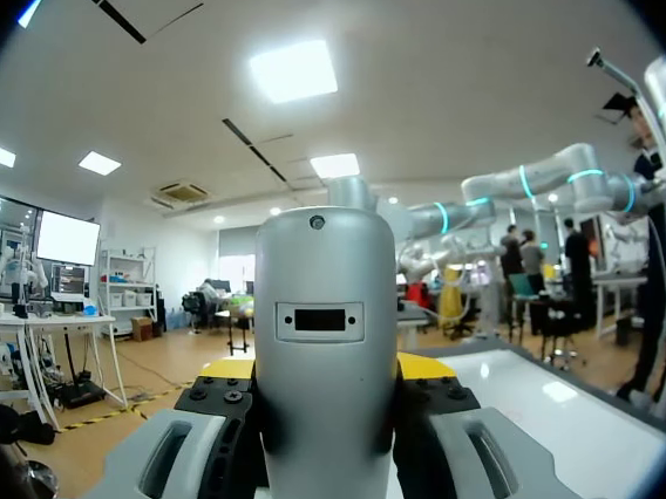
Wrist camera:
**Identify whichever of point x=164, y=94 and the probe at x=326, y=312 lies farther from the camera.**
point x=164, y=94

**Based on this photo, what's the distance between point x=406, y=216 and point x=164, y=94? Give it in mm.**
2328 millimeters

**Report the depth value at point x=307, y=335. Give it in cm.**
7.1 centimeters

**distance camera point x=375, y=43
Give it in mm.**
1360 millimeters

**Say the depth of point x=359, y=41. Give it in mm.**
1342 millimeters

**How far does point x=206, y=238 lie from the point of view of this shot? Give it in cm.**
559.8 centimeters

